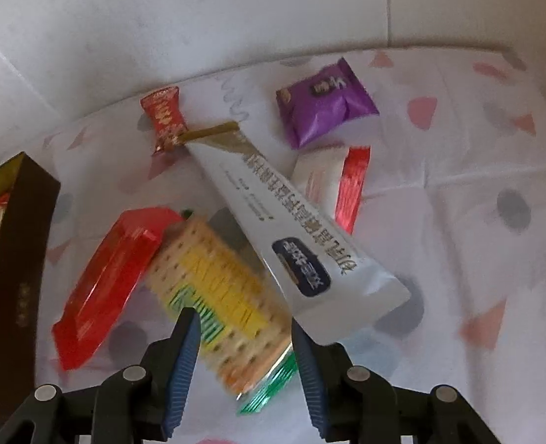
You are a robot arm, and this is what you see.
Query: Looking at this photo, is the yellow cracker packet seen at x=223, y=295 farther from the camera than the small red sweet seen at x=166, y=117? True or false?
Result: False.
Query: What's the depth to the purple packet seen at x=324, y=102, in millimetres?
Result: About 169mm from the camera.
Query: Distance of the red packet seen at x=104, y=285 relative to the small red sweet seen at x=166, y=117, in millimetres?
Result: 134mm
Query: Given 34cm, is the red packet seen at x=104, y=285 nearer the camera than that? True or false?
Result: True.
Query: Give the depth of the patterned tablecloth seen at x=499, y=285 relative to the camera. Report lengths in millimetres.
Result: About 125mm from the camera.
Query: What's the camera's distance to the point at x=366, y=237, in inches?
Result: Close to 6.0in.
